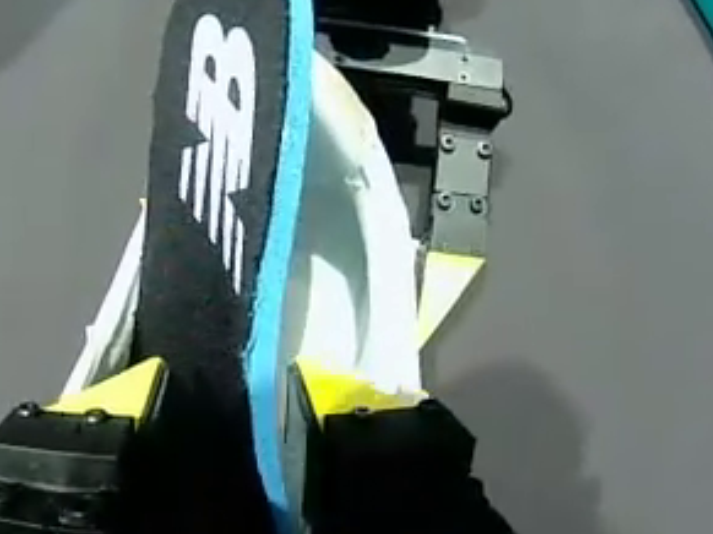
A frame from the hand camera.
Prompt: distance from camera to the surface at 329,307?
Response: About 14.2 cm.

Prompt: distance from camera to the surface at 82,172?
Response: About 24.7 cm.

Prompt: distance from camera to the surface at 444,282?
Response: About 17.4 cm.

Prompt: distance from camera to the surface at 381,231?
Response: About 12.8 cm.

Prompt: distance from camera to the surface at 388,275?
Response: About 12.5 cm.

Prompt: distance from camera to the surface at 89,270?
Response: About 22.4 cm.

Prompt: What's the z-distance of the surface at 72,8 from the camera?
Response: The surface at 72,8 sits about 30.7 cm away.

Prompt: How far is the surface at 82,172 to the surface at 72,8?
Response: About 16.5 cm, straight-line.

